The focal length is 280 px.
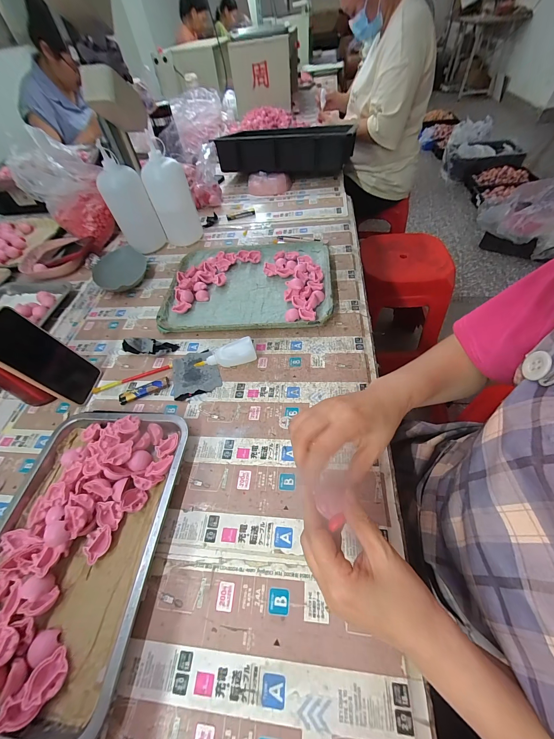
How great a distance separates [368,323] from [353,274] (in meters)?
0.139

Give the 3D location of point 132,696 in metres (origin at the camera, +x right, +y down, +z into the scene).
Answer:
(-0.130, 0.296, 0.249)

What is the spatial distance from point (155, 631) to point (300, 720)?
152mm

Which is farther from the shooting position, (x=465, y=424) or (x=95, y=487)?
(x=465, y=424)

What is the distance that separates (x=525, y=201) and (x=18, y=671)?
7.712 feet

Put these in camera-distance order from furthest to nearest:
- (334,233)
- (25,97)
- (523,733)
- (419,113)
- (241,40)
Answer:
1. (241,40)
2. (25,97)
3. (419,113)
4. (334,233)
5. (523,733)

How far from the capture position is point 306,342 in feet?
1.588

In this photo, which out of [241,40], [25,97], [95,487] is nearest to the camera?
[95,487]

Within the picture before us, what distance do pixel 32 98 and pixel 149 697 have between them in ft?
6.297

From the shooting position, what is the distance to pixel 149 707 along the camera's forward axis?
0.245 metres

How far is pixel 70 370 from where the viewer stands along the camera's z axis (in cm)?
61.5

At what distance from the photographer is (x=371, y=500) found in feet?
1.058

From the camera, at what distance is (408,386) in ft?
0.955

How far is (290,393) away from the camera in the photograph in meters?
0.425

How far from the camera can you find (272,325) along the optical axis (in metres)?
0.494

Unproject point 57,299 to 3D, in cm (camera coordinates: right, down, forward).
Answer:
(-49.6, -15.7, 62.2)

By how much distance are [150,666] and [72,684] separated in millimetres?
72

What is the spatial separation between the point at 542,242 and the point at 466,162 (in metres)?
0.972

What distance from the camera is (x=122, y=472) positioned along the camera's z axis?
13.91 inches

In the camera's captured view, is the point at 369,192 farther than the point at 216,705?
Yes

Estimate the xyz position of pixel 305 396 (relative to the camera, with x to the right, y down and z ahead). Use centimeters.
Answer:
(4.4, 4.1, 41.9)

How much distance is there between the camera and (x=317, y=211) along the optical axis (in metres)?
0.737
